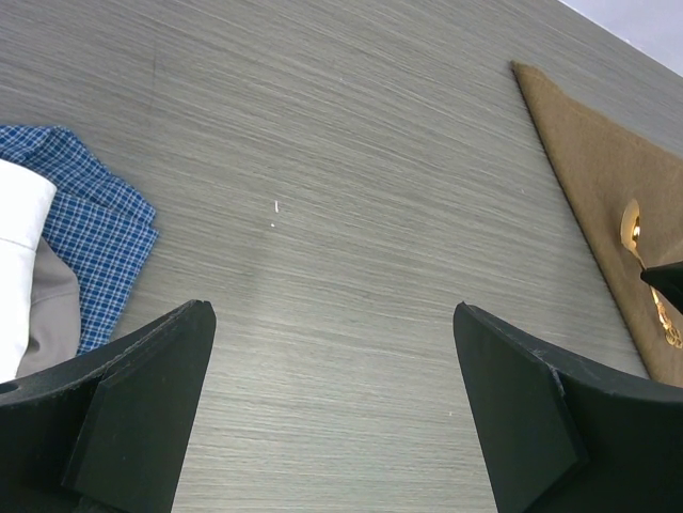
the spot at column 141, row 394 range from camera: 3.7 in.
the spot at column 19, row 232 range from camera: 10.3 in.
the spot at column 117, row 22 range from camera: 13.4 in.
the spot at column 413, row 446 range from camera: 16.4 in.
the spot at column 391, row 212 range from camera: 16.7 in.
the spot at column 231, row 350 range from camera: 14.1 in.
